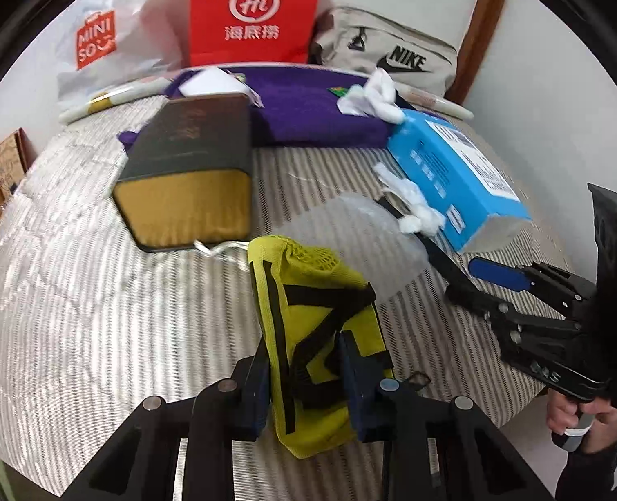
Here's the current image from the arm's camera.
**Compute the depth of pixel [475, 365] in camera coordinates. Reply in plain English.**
Pixel [475, 365] sits about 139 millimetres away.

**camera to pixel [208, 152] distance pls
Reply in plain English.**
Depth: 117 millimetres.

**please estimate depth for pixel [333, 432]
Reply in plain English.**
Looks like 88 millimetres.

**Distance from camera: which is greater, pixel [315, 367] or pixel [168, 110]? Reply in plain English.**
That's pixel [168, 110].

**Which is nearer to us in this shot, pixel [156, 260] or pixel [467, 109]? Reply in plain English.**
Pixel [156, 260] sits closer.

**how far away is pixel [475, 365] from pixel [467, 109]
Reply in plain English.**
approx 787 millimetres

